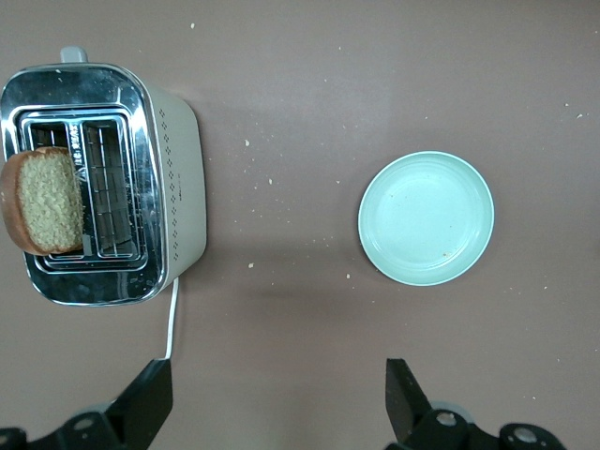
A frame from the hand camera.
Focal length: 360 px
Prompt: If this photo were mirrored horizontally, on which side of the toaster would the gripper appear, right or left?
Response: left

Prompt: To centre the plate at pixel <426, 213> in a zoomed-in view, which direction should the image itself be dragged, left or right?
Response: left

